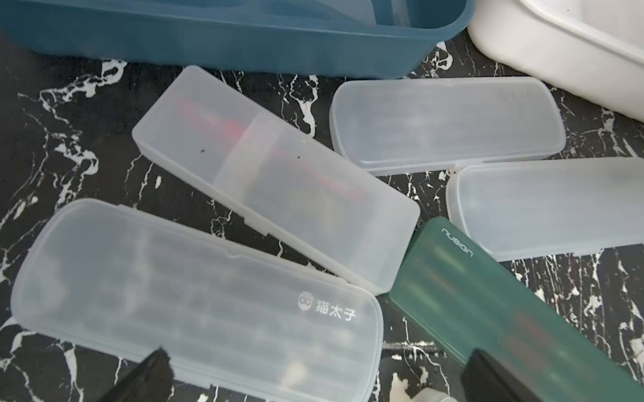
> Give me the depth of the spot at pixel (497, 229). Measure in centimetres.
~25.0 cm
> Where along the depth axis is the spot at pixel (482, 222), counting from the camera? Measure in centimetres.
~24.8 cm
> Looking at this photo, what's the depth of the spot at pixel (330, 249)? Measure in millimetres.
~204 mm
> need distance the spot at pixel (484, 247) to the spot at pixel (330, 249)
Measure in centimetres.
~13.0 cm
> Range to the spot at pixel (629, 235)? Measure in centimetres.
~26.9 cm
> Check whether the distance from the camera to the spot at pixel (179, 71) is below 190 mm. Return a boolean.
false
